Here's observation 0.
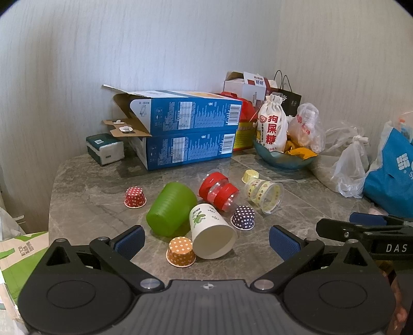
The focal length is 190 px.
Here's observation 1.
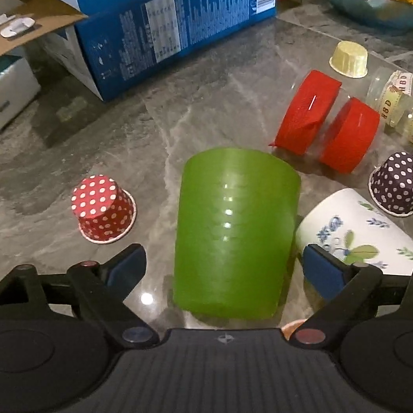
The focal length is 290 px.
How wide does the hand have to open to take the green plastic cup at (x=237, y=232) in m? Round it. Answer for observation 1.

Roughly 0.07 m

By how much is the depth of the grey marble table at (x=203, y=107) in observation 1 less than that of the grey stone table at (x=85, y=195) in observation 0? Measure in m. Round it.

0.12 m

